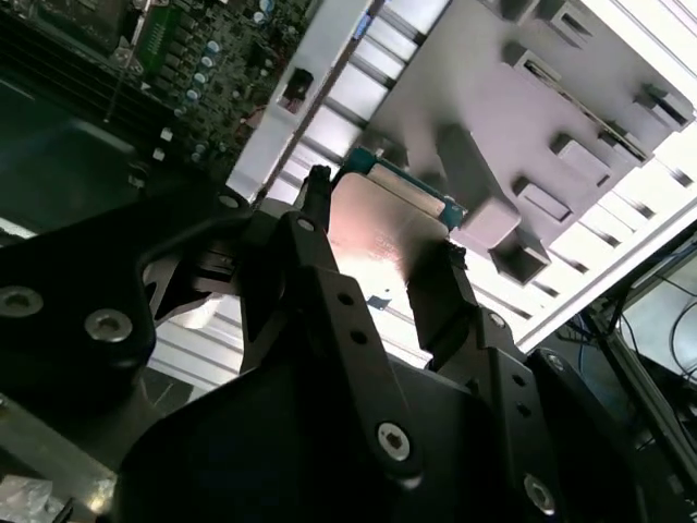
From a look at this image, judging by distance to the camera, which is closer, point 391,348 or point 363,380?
point 363,380

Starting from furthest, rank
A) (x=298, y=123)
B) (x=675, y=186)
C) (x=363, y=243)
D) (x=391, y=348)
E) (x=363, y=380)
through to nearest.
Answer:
(x=391, y=348), (x=675, y=186), (x=298, y=123), (x=363, y=243), (x=363, y=380)

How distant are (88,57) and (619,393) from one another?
217.5cm

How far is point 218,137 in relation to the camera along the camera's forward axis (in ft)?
1.184

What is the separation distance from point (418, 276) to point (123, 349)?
0.358 feet

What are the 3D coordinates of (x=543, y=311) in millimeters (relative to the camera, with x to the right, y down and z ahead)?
(223, 58, 487)

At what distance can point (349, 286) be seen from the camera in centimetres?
9.1

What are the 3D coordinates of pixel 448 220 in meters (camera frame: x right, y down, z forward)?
(0.034, -0.013, 0.144)

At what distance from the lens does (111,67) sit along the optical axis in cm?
32.9

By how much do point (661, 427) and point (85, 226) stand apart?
139.0 centimetres

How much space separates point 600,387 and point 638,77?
1832 millimetres

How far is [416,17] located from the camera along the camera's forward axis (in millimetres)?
325

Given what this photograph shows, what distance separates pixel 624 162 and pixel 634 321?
1.293 meters

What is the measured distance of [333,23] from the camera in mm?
178

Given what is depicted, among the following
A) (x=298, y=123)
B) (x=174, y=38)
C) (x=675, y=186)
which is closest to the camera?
(x=298, y=123)

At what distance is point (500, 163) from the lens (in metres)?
0.382

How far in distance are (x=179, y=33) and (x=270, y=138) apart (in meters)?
0.173

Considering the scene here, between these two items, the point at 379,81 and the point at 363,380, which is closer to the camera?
the point at 363,380

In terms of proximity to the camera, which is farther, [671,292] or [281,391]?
[671,292]

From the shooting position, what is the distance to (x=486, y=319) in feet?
0.379

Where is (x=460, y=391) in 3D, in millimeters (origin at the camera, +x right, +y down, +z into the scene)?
(23, 27, 88)

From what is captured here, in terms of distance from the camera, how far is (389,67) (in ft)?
1.135

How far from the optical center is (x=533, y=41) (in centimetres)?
32.6
